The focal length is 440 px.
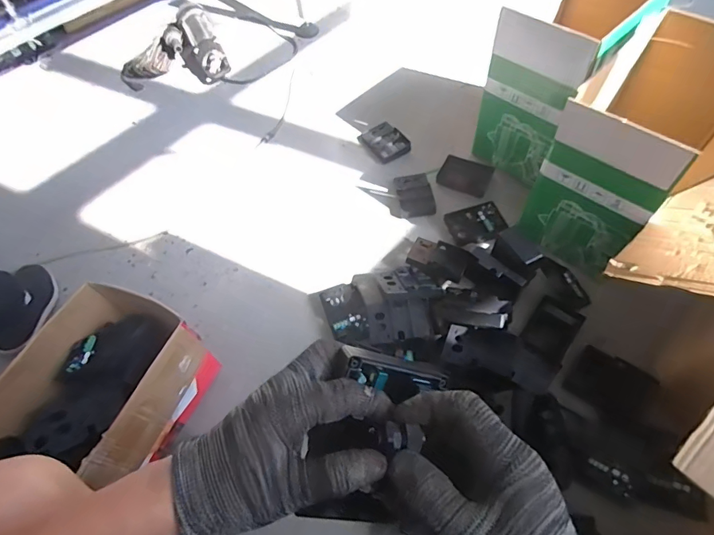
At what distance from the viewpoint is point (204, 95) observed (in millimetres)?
1328

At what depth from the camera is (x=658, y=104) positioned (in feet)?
2.864

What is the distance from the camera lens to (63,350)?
778mm

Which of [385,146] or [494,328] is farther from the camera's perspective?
[385,146]

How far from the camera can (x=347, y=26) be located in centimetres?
147.1

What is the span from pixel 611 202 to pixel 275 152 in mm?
827

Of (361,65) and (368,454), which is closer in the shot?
(368,454)

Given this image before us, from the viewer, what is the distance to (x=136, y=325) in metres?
0.828

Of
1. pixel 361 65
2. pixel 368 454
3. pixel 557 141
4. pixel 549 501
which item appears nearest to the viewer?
pixel 549 501

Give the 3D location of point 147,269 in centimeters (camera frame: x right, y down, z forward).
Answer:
(-49.4, 0.4, 102.1)

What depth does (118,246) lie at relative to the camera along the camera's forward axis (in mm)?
1056

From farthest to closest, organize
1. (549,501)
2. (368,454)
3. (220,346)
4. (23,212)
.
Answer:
(23,212) > (220,346) > (368,454) > (549,501)

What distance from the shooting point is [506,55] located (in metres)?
0.870

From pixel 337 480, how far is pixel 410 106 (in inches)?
48.10

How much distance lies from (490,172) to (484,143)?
0.078m

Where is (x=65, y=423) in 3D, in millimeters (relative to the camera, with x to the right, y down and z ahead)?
(-493, 262, 730)

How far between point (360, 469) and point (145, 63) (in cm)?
147.6

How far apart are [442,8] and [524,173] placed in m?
0.860

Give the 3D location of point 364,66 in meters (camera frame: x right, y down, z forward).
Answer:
(0.024, -0.662, 1.435)

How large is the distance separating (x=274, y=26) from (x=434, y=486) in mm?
1549

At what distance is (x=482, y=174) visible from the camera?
109.0cm

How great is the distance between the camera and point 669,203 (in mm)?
756

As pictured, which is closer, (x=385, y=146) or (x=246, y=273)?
(x=246, y=273)
